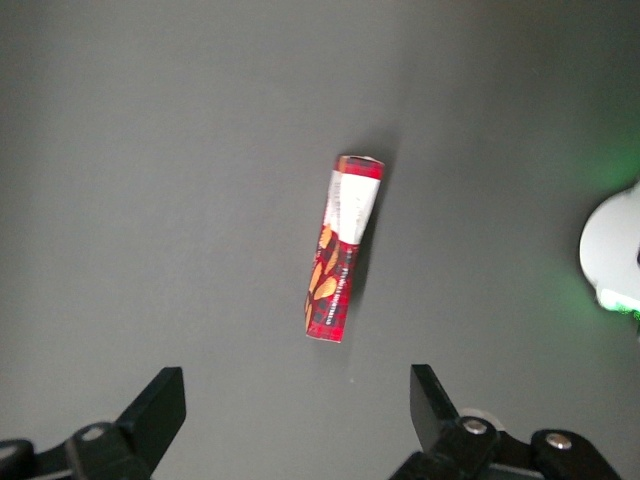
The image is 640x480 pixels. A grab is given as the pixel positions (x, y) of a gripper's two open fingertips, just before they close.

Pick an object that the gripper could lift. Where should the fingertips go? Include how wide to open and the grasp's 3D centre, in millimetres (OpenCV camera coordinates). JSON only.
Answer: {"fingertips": [[318, 228], [381, 232]], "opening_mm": 72, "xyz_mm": [31, -17, 444]}

